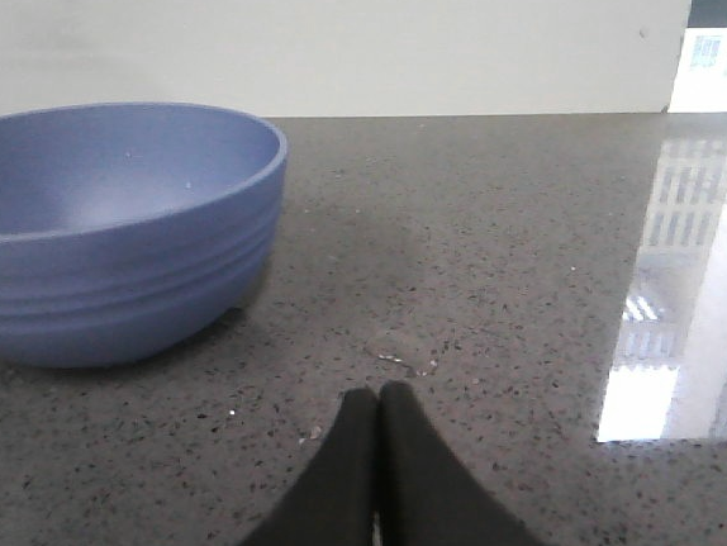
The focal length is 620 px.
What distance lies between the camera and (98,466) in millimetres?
197

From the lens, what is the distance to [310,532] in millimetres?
70

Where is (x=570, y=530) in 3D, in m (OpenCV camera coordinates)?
(0.058, 0.071, 0.174)

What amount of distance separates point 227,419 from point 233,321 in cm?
6.2

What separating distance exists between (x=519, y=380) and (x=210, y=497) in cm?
11.5

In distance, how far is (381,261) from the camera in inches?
12.33

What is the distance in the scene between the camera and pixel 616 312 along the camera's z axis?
27.0cm

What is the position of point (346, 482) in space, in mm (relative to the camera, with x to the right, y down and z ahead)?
(-2, 27, 81)

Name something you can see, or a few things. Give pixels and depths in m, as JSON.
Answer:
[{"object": "speckled grey stone counter", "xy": [503, 252], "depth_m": 0.320}]

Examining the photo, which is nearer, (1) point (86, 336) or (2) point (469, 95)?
(1) point (86, 336)

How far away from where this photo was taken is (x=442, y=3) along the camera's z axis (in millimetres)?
515

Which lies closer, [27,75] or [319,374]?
[319,374]

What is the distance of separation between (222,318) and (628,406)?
16.5cm

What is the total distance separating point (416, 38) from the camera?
1.735ft

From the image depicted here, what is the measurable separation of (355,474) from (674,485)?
0.475 ft

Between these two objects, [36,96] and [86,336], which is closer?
[86,336]

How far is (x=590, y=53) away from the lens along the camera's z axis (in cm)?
53.5

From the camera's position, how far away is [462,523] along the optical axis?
0.232 ft
